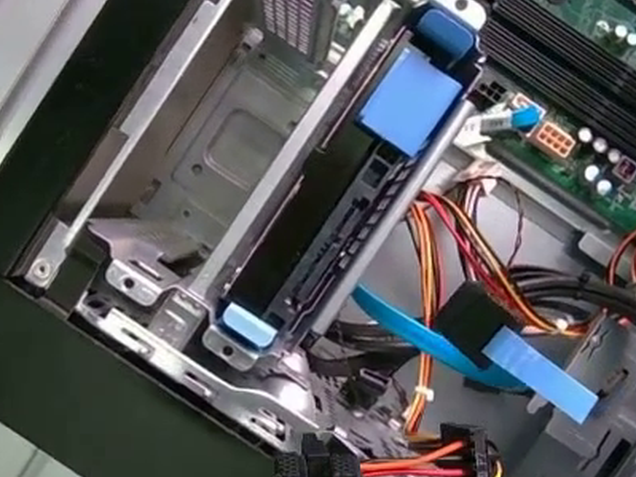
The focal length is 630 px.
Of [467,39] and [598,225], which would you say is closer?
[467,39]

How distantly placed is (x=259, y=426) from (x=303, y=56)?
20.8 cm

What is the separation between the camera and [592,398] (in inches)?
5.94

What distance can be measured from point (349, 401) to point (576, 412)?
6.05 inches

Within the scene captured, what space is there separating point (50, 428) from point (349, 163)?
0.117 m

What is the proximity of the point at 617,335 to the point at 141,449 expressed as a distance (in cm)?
22.4

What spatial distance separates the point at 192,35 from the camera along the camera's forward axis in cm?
17.7

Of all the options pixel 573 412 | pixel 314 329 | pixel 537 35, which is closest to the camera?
pixel 573 412

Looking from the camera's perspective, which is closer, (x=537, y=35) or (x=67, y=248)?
(x=67, y=248)

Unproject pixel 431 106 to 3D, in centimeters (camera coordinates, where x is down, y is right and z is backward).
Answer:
(-4.0, 3.4, -19.1)

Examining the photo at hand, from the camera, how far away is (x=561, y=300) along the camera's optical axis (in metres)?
0.347

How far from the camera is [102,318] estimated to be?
178mm

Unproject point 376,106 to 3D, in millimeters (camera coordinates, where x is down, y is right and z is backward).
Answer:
(-40, 17, -190)

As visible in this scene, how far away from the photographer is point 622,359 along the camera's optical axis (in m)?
0.297

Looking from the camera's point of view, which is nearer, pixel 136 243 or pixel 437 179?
pixel 136 243

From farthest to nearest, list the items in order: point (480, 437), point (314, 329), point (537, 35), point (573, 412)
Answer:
point (537, 35), point (314, 329), point (480, 437), point (573, 412)

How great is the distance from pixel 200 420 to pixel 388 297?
188 mm

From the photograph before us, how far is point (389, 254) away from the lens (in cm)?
34.7

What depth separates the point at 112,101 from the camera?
0.561ft

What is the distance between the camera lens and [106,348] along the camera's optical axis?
174 mm

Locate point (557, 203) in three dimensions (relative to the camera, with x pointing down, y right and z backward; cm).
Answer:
(-1.9, 12.8, -34.6)

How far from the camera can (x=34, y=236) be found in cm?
17.2
